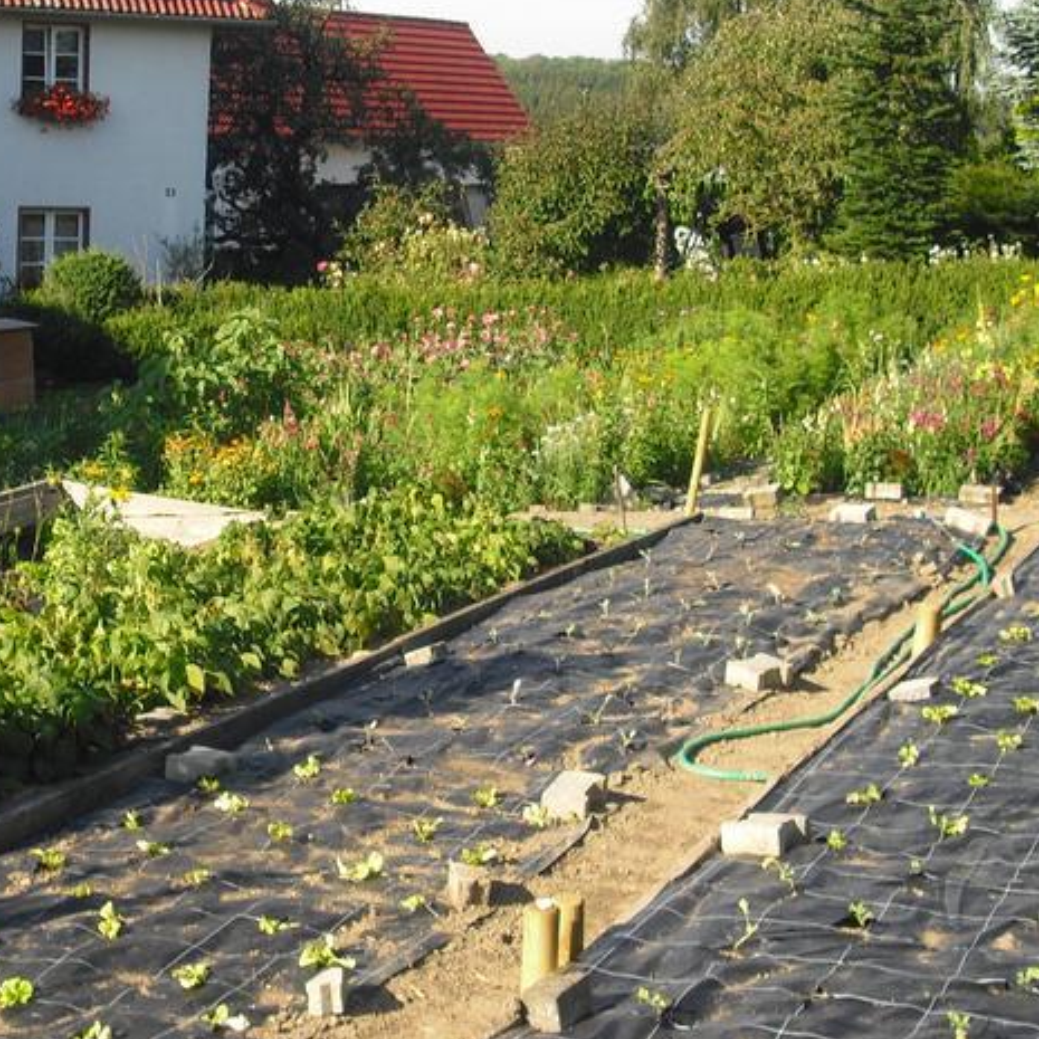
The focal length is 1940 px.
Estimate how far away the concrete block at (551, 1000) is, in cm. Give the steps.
Edge pixels: (520, 1000), (591, 1000)
Actual span ≈ 21.5 cm
Span in pixels = 591 − 520 = 71 px
Depth = focal length × actual span ÷ span in pixels = 1940 × 21.5 ÷ 71 = 587.5 cm
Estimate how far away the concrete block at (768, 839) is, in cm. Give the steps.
Edge pixels: (719, 836), (807, 836)
Actual span ≈ 32.9 cm
Span in pixels = 807 − 719 = 88 px
Depth = focal length × actual span ÷ span in pixels = 1940 × 32.9 ÷ 88 = 725.3 cm
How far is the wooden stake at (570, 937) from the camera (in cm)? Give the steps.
Edge pixels: (572, 896), (569, 966)
Actual span ≈ 22.3 cm
Span in pixels = √((572 − 569)² + (966 − 896)²) = 70 px
Depth = focal length × actual span ÷ span in pixels = 1940 × 22.3 ÷ 70 = 618.0 cm
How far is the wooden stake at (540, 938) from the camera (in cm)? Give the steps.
Edge pixels: (541, 899), (538, 983)
Actual span ≈ 26.5 cm
Span in pixels = √((541 − 538)² + (983 − 899)²) = 84 px
Depth = focal length × actual span ÷ span in pixels = 1940 × 26.5 ÷ 84 = 612.0 cm
